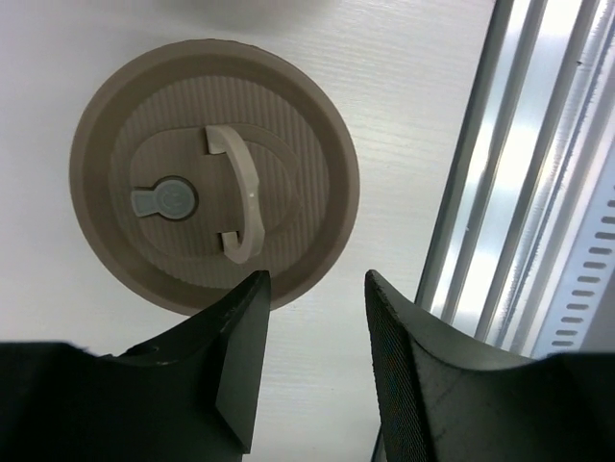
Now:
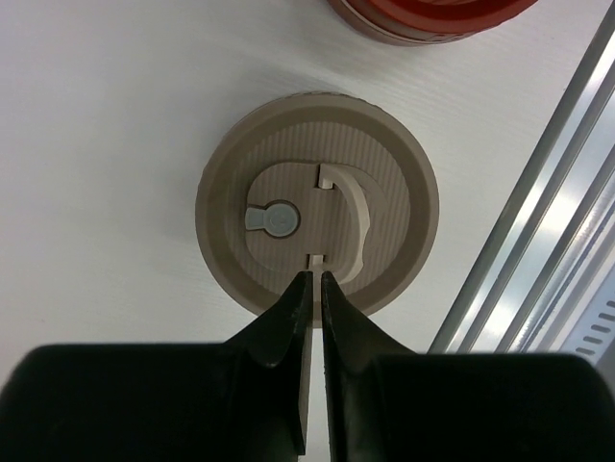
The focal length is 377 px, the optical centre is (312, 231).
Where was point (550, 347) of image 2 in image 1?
[539, 297]
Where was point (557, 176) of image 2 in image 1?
[507, 105]
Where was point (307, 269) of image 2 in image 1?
[223, 251]
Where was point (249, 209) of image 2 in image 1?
[133, 193]
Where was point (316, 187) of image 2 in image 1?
[207, 153]
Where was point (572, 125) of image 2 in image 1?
[511, 44]
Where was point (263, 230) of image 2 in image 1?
[158, 214]
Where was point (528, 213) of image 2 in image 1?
[484, 154]
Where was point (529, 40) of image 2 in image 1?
out of view
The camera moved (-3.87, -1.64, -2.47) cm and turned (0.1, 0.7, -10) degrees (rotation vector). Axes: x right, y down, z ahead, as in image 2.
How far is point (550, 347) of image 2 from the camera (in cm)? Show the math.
Same point in image 1: (539, 297)
Lens distortion: small
With the camera's turn undone = (539, 297) rotated by (-0.1, -0.7, 10) degrees = (518, 335)
Parallax in x = 518 - 550 = -32 px
Pixels from centre = 518 - 312 = 206 px
Depth = (focal length × move right - pixels from centre × move ahead) / parallax = (377 × (-3.87) - 206 × (-2.47)) / (-32) = (-1458.99 - (-508.82)) / (-32) = -950.17 / (-32) = 29.7 cm
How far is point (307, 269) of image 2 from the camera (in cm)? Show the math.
Same point in image 1: (223, 251)
Lens distortion: small
With the camera's turn undone = (223, 251) rotated by (-0.1, -0.7, 10) degrees = (216, 236)
Parallax in x = 216 - 307 = -91 px
Pixels from centre = 216 - 312 = -96 px
Depth = (focal length × move right - pixels from centre × move ahead) / parallax = (377 × (-3.87) - (-96) × (-2.47)) / (-91) = (-1458.99 - 237.12) / (-91) = -1696.11 / (-91) = 18.6 cm
